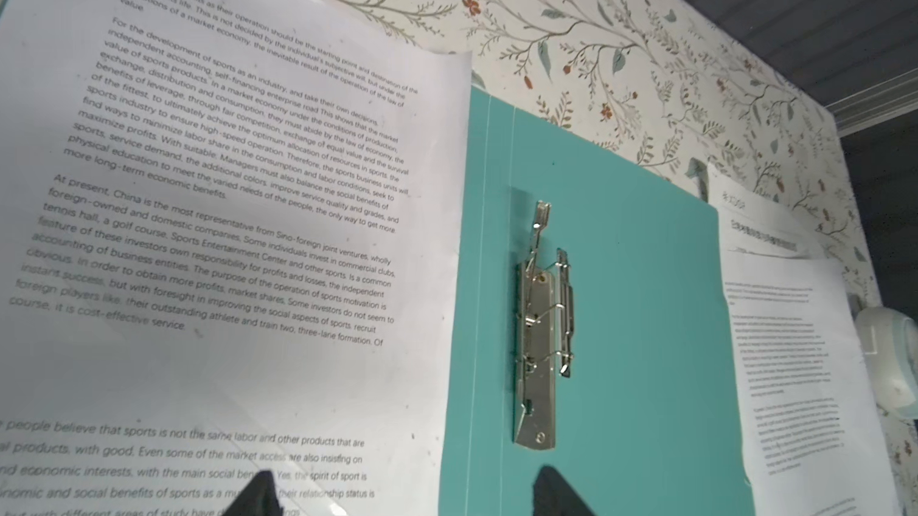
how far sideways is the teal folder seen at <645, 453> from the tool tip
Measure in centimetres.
15.8 cm right
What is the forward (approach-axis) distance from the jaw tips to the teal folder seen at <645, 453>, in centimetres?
12.1 cm
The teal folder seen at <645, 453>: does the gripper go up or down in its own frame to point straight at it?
down
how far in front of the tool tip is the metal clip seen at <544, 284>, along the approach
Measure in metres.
0.150 m
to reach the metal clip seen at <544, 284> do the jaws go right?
yep
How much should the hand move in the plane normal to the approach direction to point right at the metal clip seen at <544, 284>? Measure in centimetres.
8.6 cm right and 3.5 cm down
